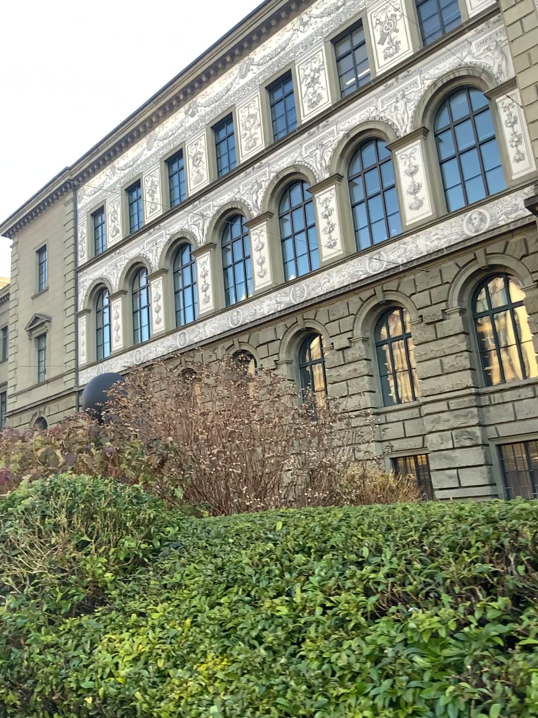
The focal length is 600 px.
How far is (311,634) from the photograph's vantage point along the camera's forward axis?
2723 millimetres

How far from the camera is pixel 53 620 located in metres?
3.86

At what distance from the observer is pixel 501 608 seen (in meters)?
2.44

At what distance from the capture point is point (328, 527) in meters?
3.87

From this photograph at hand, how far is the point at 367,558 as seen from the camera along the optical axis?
10.6 ft

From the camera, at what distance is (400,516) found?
3.74 metres

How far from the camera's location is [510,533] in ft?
9.96

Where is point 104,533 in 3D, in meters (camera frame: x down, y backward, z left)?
(1.38, -4.54, 1.25)

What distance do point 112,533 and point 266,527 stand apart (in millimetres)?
1275

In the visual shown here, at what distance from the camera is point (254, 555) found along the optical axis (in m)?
3.74

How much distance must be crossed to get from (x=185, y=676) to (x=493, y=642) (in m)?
1.47

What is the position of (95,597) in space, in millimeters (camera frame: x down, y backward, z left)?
(1648, -3996, 1156)

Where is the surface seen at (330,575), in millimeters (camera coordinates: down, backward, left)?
(1192, -3180, -335)

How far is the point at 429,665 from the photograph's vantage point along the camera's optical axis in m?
2.28

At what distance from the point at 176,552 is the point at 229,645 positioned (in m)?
1.35
